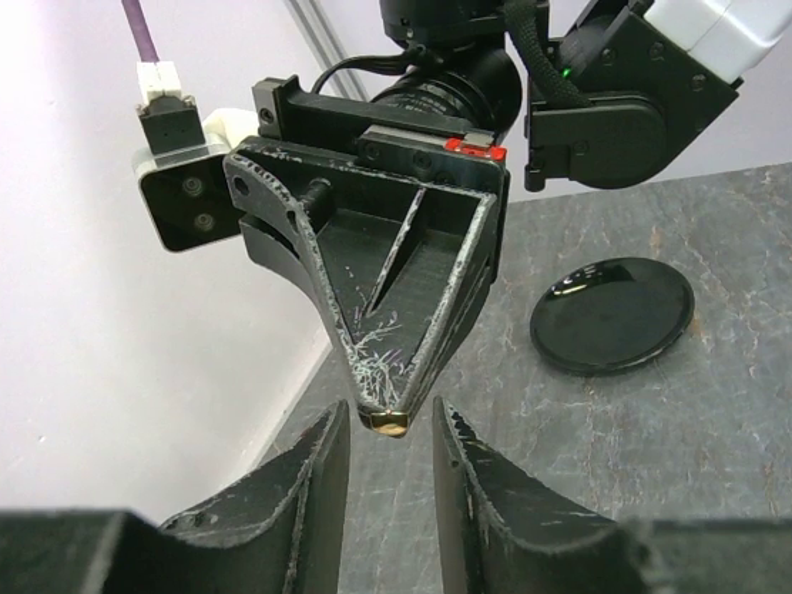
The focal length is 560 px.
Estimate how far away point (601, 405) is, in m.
0.486
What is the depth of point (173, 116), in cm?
22.3
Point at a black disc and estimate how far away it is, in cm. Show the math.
Position in the image: (614, 312)
Edge pixels: (535, 341), (691, 289)
Size in pixels = √((691 − 535)² + (341 − 289)²) = 164 px
Actual size ≈ 14.8 cm
Depth = focal length × actual size ÷ size in pixels = 560 × 14.8 ÷ 164 = 50.5 cm
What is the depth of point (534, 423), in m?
0.506
